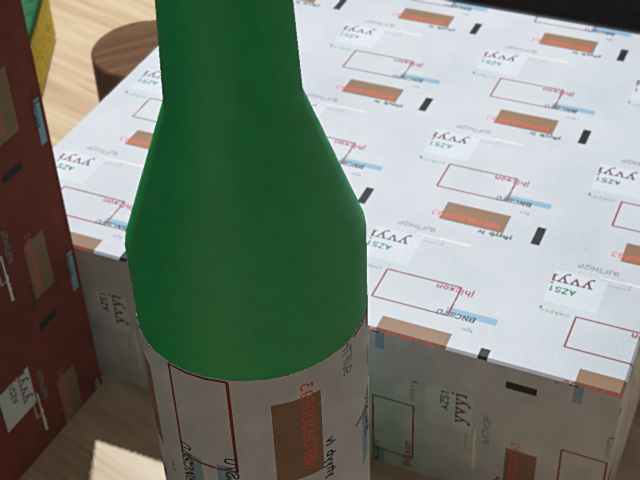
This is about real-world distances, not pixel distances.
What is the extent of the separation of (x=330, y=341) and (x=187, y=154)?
2.38 inches

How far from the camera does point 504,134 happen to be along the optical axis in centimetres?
45.8

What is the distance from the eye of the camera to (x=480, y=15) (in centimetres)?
52.9

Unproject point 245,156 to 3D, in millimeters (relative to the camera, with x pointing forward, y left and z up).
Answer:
(265, 16, 18)

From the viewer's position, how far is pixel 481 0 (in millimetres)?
932

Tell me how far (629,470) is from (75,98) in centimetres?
33.5

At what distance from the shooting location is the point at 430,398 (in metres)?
0.388

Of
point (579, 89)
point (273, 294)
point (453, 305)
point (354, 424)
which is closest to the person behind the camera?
point (273, 294)

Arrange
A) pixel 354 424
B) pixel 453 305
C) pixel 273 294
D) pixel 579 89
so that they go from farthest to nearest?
pixel 579 89 → pixel 453 305 → pixel 354 424 → pixel 273 294

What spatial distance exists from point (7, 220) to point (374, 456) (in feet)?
0.485

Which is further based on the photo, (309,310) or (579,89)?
(579,89)

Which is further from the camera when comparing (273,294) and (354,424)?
(354,424)

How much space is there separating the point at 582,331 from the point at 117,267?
0.513 feet

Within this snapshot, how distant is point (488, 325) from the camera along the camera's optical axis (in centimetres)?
37.8

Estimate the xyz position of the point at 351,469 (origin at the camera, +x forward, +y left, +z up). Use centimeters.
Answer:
(33.2, -0.9, -6.3)

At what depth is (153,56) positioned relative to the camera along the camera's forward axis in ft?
1.679

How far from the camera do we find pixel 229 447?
308mm

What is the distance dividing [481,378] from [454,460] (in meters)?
0.042

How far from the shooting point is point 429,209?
424 mm

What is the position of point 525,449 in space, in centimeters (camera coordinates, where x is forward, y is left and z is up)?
(38.4, -6.5, -6.7)

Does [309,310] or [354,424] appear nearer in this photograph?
[309,310]

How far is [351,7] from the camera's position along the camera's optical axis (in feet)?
1.768

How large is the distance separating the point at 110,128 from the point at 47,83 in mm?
163
